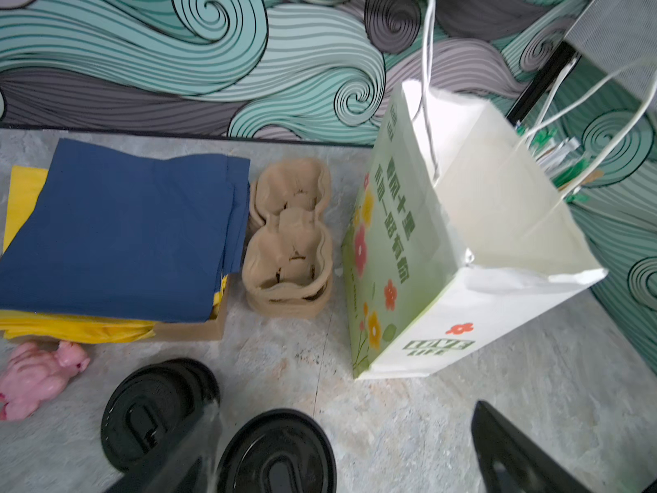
How far is the point at 435,105 to the pink toy at 35,378 in metres?
=> As the crow flies, the point at 435,105 to the pink toy at 35,378 is 0.454 m.
Find out if the black sip lid at 275,452 is farther than 0.09 m from the camera
=> Yes
Looking at this photo, what's the depth of the pink toy at 35,378 in metres?
=> In camera coordinates, the pink toy at 35,378 has a depth of 0.265 m.
Say which is more distant from the camera: the point at 556,364 or the point at 625,277.
=> In terms of distance to the camera, between the point at 556,364 and the point at 625,277 the larger belongs to the point at 625,277.
So how far away from us is the point at 607,388 in this picture in metres?
=> Along the camera's viewing axis, the point at 607,388 is 0.436 m out.
Compute the depth of the point at 259,167 in camera coordinates. [metres]
=> The camera is separated from the point at 259,167 by 0.548 m.
distance from the black sip lid at 275,452 to the point at 259,167 in metres?
=> The point at 259,167 lies at a distance from the black sip lid at 275,452 of about 0.458 m.
